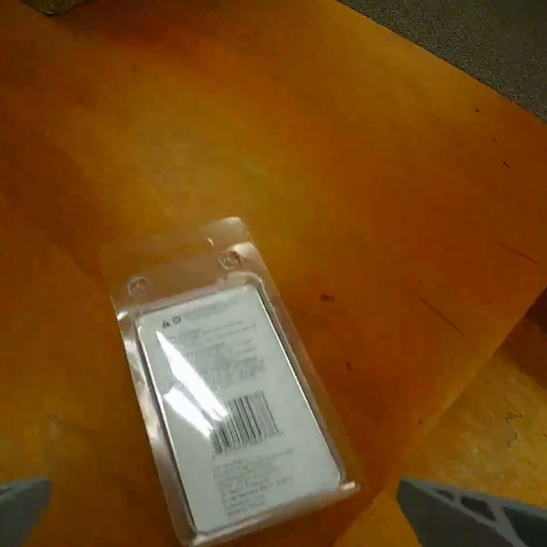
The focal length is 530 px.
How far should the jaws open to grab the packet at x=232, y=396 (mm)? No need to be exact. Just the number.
74

